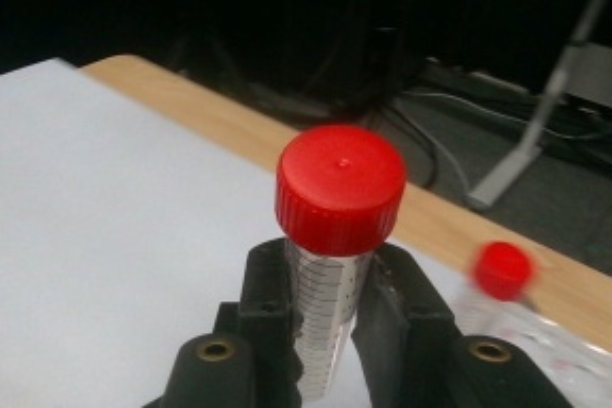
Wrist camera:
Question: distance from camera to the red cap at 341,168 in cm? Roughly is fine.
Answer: 7 cm

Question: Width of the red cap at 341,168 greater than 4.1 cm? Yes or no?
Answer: no

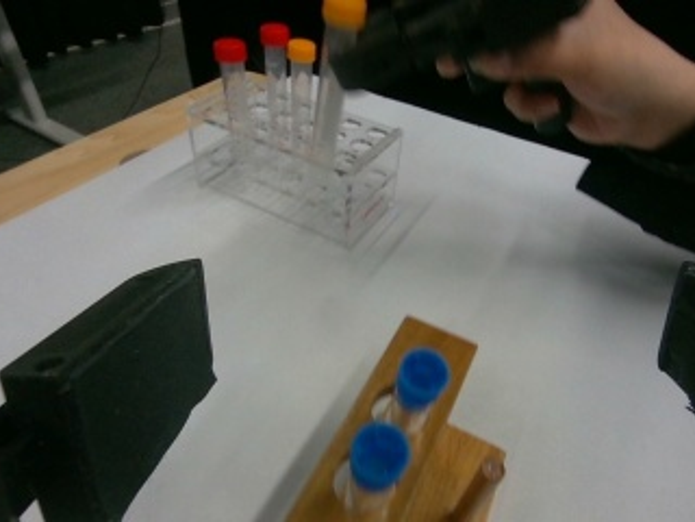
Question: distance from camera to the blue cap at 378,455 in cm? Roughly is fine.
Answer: 13 cm

